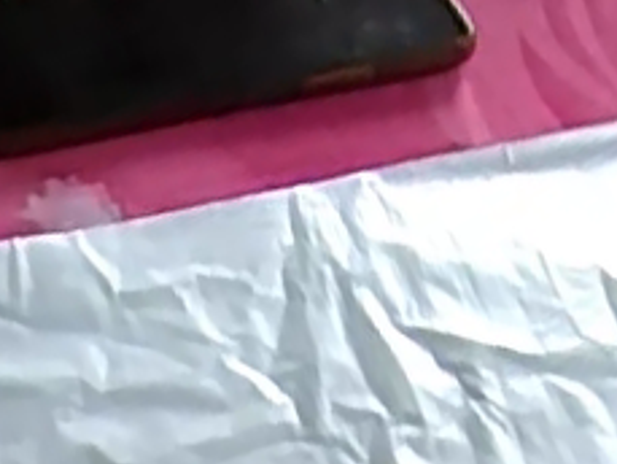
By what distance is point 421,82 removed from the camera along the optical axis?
475 millimetres

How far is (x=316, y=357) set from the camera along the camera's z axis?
397 mm

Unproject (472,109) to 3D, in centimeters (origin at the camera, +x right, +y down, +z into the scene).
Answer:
(5.1, -3.8, 47.4)

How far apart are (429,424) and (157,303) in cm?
8.1

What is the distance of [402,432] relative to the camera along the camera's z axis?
0.382 meters

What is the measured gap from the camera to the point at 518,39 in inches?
19.73

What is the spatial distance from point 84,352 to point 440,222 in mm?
107

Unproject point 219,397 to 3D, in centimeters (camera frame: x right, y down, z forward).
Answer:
(-2.3, 4.3, 39.0)

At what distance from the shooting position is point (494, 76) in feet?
1.591

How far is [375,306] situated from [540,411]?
52mm

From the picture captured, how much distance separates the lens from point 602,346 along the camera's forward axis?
1.329 feet

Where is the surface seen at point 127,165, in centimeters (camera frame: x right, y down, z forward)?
(-5.5, -2.0, 45.6)

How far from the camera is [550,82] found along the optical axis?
0.489m

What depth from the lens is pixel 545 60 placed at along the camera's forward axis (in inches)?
19.49

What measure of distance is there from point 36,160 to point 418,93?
0.120 m

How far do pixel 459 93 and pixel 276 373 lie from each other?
127 millimetres

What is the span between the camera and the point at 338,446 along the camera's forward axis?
0.382 metres
